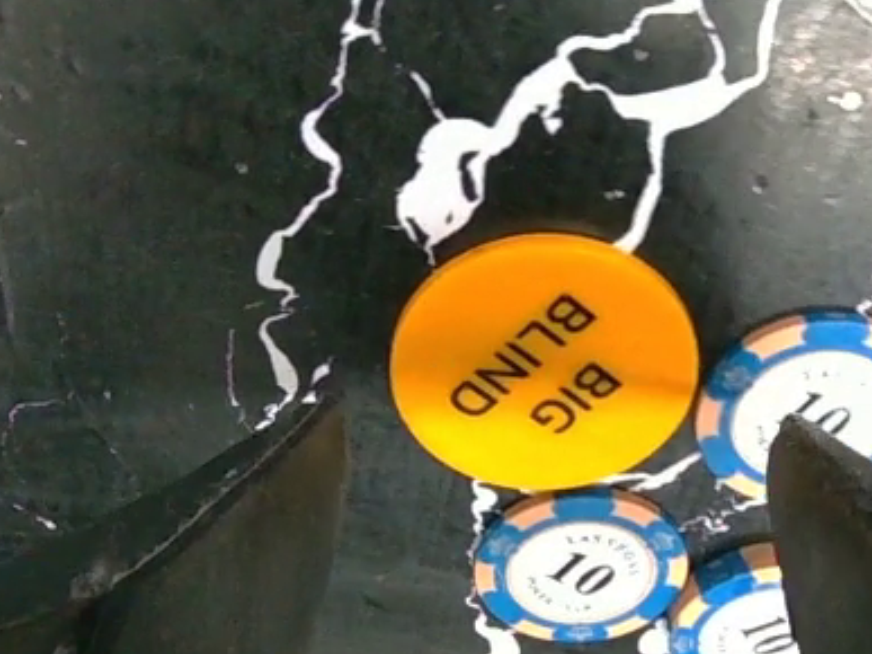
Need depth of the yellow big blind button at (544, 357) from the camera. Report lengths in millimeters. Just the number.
153

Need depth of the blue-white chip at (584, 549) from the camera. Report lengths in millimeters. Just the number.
179

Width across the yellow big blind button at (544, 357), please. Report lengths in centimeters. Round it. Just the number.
5

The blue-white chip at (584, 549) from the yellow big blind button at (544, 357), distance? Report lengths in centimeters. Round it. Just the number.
5

